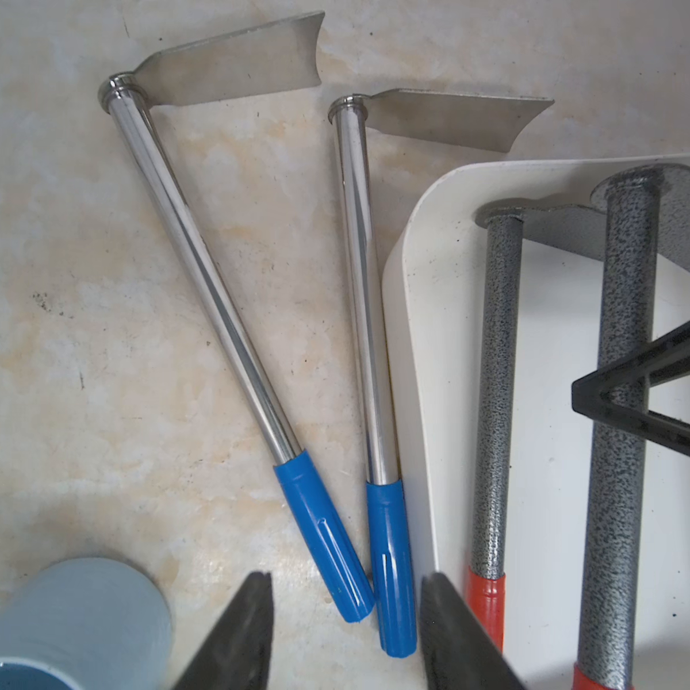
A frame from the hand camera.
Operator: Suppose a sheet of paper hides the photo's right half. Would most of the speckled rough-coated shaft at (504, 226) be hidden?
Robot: yes
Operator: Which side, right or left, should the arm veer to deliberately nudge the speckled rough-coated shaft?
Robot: right
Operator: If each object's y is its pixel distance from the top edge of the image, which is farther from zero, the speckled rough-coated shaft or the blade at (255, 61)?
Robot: the speckled rough-coated shaft
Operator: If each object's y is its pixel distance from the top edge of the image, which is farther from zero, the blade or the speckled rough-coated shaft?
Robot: the speckled rough-coated shaft
